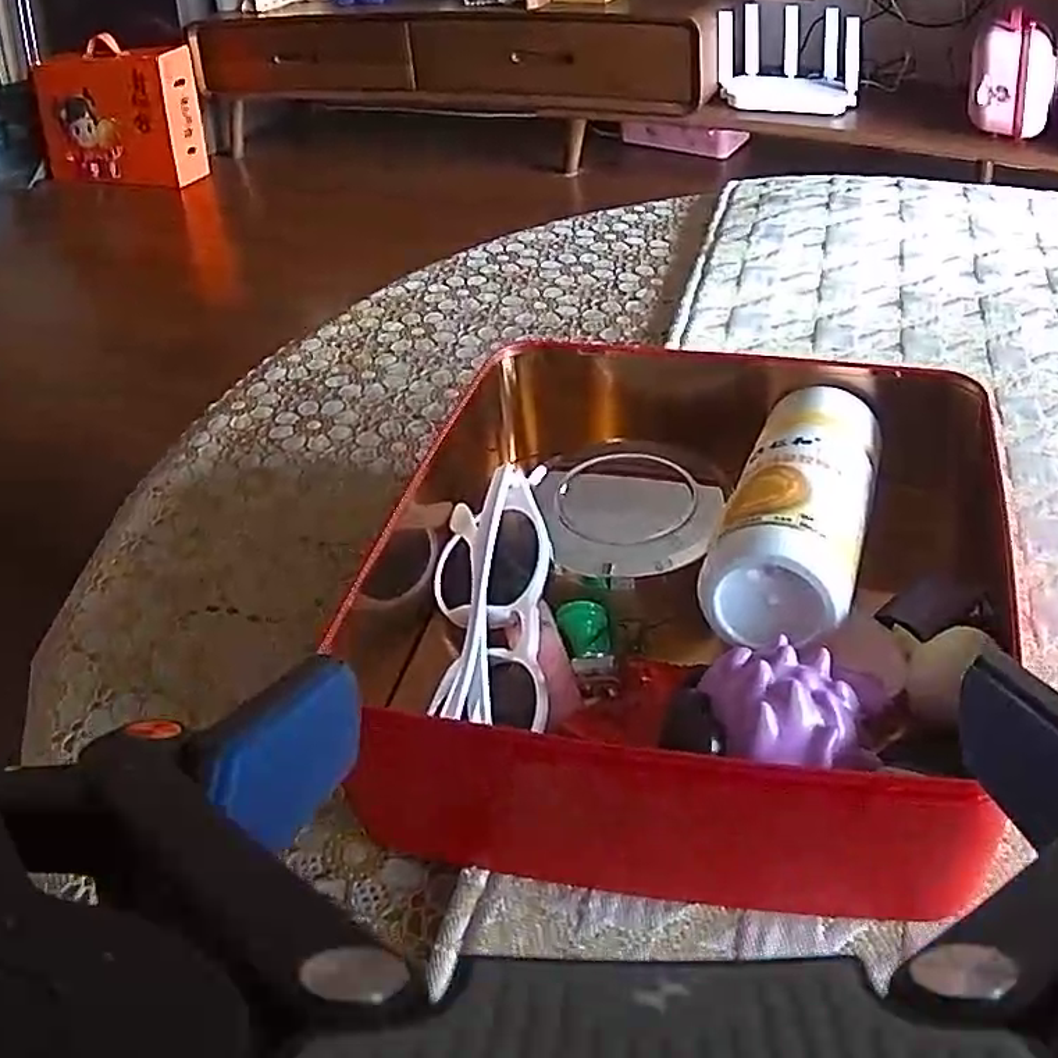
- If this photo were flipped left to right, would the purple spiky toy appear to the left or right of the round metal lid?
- left
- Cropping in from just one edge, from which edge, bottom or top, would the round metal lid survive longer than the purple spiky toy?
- bottom
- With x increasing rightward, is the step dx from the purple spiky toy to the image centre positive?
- no
